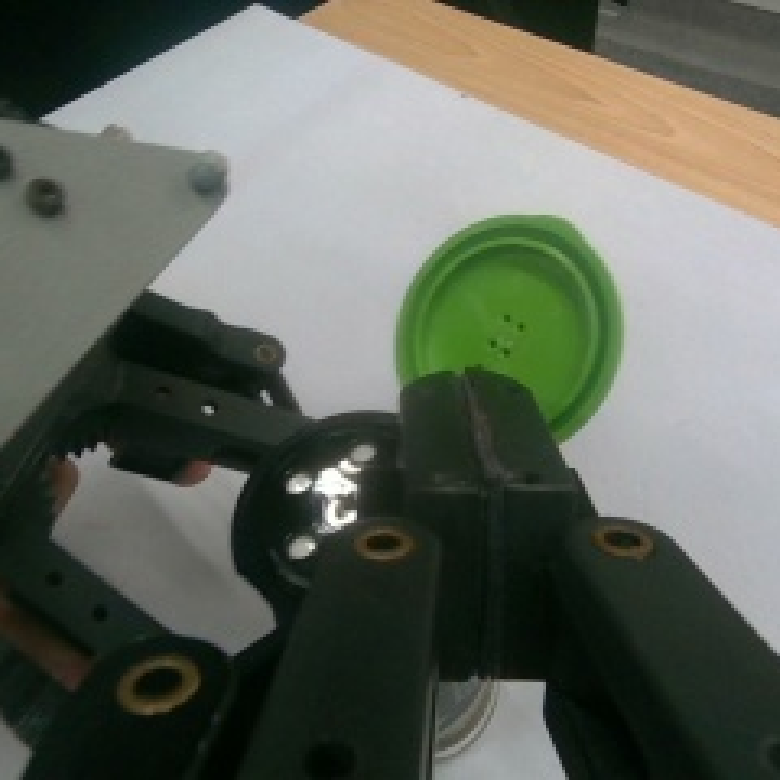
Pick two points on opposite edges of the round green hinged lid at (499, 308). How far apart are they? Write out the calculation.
True span ≈ 3.9 cm
Edges: (413, 280), (623, 350)
Span in pixels = √((623 − 413)² + (350 − 280)²) = 221 px
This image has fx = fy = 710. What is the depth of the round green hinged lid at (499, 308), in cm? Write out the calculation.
Distance from the camera = focal length × true span / span in pixels = 710 × 3.9 / 221 = 12.5 cm
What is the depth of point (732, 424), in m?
0.23
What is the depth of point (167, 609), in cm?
21.9
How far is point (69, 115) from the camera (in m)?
0.41
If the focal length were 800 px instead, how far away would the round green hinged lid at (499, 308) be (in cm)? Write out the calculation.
Distance from the camera = focal length × true span / span in pixels = 800 × 3.9 / 221 = 14.1 cm
